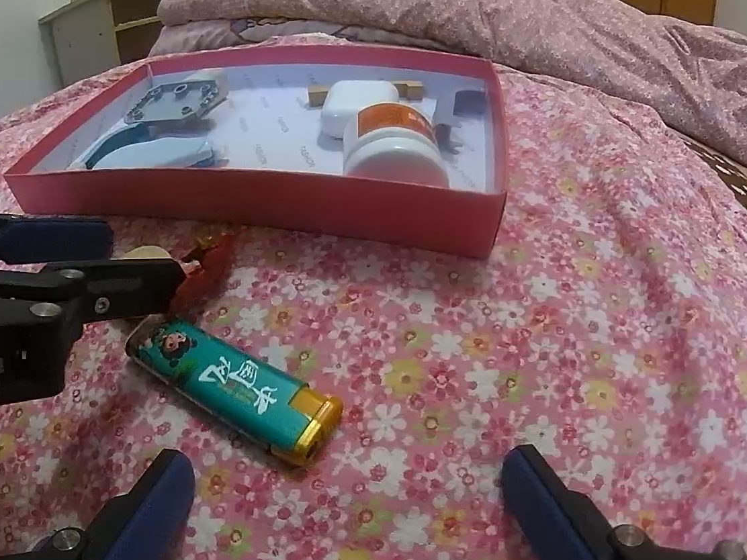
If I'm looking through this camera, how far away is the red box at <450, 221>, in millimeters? The depth is 143 mm.
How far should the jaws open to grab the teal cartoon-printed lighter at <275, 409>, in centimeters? Somewhere near 2.1 cm.
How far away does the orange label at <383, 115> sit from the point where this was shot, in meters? Its depth is about 0.146 m.
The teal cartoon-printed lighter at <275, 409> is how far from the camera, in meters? Approximately 0.115 m.
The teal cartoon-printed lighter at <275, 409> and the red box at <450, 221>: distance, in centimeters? They're about 9.0 cm apart.
